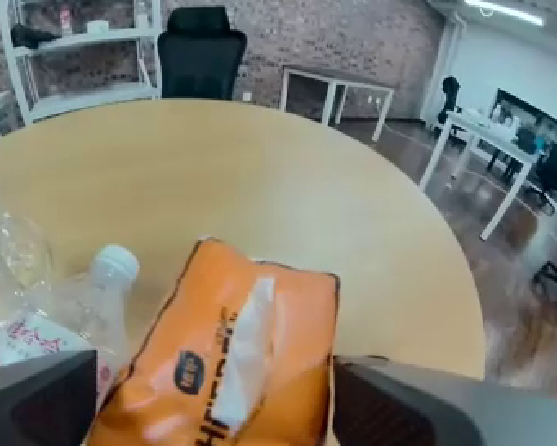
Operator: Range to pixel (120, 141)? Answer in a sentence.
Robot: Seen from the camera, pixel (120, 141) lies at a depth of 40.3cm.
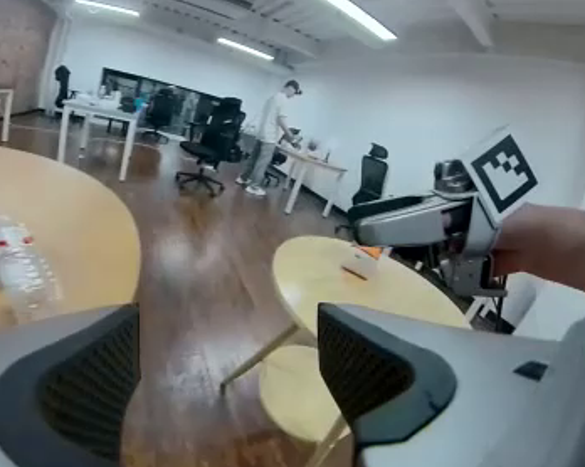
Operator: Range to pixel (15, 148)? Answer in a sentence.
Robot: Seen from the camera, pixel (15, 148) lies at a depth of 178.6cm.
